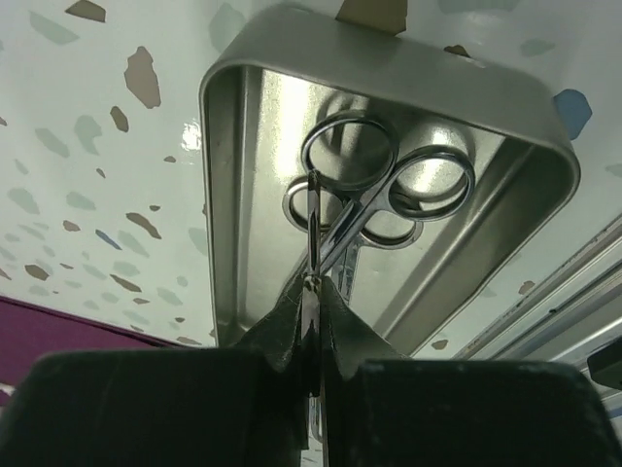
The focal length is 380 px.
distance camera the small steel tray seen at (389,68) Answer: 3.3 inches
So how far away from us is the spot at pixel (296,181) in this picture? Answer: 5.5 inches
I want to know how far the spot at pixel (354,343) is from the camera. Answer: 3.3 inches
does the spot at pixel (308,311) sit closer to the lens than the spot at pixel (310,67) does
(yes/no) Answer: No
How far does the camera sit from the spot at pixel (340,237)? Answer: 5.8 inches
